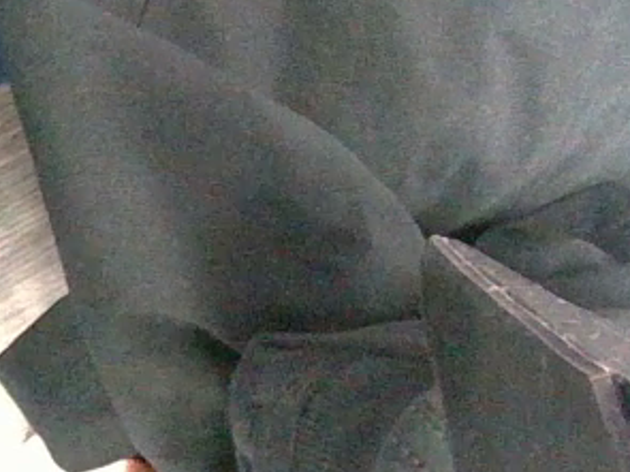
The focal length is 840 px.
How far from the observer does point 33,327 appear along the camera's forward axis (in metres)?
0.182

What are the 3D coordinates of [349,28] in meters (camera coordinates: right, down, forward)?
(0.007, -0.043, 0.171)

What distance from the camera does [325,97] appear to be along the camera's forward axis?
0.175 metres

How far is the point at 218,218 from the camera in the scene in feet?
0.546

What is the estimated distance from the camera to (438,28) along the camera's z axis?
17.5cm

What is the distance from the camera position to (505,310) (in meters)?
0.114

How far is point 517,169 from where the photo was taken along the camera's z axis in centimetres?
20.5

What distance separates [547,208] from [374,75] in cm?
8.3

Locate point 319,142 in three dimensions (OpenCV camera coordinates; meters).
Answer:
(0.001, -0.019, 0.172)

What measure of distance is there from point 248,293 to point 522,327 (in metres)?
0.080

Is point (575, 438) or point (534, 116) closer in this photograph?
point (575, 438)

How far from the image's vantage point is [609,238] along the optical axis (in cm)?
23.3

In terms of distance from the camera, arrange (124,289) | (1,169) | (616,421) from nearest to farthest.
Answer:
(616,421) < (124,289) < (1,169)

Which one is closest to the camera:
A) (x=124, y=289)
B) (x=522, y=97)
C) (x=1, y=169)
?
(x=124, y=289)

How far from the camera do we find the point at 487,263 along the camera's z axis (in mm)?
131

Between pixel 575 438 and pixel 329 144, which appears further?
pixel 329 144

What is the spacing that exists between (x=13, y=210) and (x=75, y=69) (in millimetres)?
130

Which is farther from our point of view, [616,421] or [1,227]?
[1,227]

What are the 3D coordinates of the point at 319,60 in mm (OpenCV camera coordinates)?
(1, -36, 172)

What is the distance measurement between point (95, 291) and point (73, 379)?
0.102 ft

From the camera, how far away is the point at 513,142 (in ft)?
0.644

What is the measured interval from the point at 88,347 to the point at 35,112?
0.182ft

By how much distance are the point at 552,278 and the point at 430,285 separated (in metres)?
0.081
